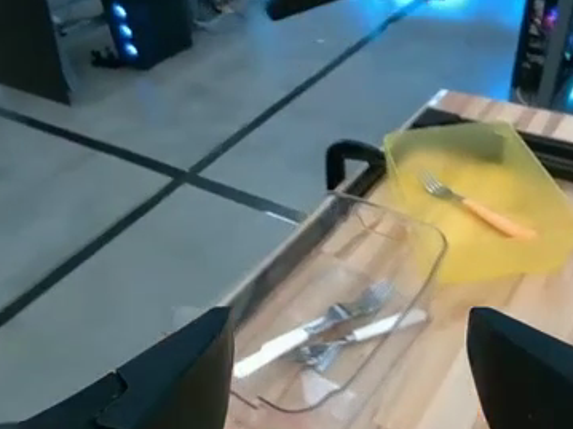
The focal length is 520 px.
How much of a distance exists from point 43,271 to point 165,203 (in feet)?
1.813

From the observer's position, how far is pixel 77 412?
6.3 cm

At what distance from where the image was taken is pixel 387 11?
381.3 cm

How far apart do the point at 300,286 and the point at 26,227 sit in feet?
6.424

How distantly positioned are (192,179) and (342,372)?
76.72 inches

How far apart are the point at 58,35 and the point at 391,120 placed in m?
1.884

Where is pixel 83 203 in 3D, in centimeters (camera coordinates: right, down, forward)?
(-89.6, -4.6, 232.4)

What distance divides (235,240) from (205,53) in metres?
1.956

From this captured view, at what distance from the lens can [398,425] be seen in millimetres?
473

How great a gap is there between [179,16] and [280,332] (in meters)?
3.291

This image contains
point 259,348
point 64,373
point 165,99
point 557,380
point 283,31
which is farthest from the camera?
point 283,31

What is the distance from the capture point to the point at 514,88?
8.781 feet

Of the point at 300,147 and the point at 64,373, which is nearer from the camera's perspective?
the point at 64,373

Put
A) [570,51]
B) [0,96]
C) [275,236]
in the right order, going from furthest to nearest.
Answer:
[0,96], [570,51], [275,236]

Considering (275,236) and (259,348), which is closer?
(259,348)

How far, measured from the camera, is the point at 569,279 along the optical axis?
1.921 feet

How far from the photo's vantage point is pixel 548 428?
0.074 metres

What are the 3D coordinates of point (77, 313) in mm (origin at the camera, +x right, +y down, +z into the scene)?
(-722, 344, 1794)

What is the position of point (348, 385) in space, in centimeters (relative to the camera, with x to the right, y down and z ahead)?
(6.3, 17.3, 51.4)

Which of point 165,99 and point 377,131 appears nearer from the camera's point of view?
point 377,131

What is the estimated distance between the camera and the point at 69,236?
214.7cm

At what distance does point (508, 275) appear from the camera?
23.63 inches

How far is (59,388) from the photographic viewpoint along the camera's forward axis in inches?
61.31
